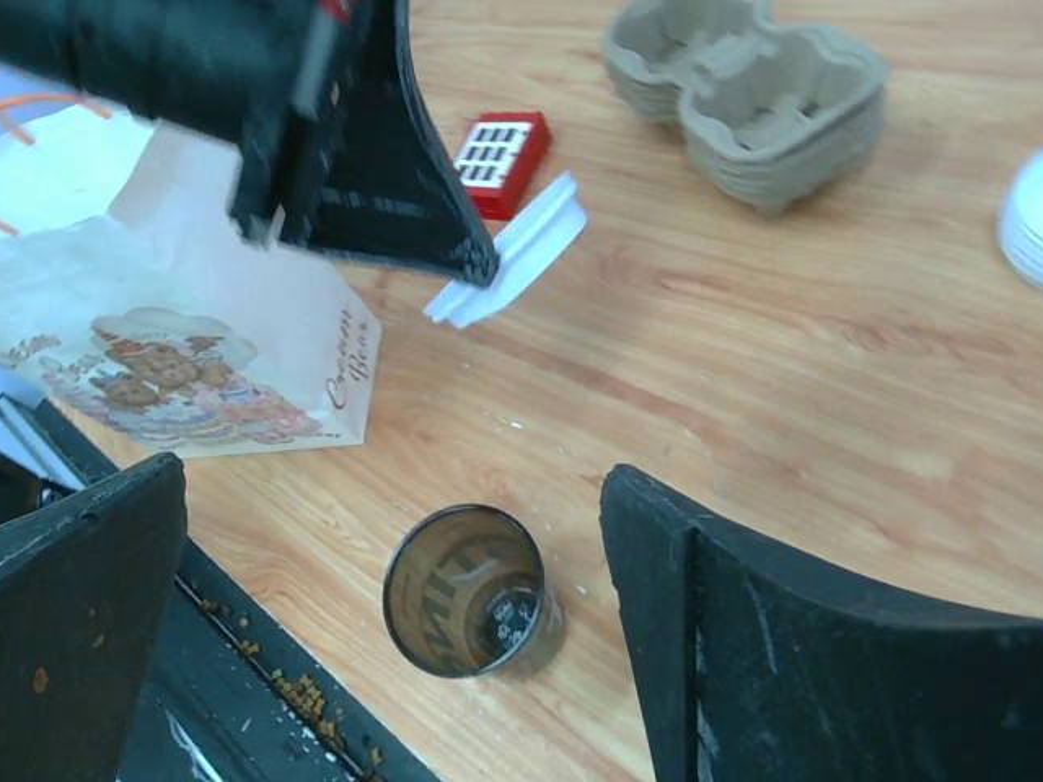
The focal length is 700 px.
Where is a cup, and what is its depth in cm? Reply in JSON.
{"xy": [471, 610], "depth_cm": 43.2}
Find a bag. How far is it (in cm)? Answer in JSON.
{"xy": [69, 256], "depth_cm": 37.4}
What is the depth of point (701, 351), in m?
0.47
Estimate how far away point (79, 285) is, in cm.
39.9
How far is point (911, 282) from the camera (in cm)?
42.8
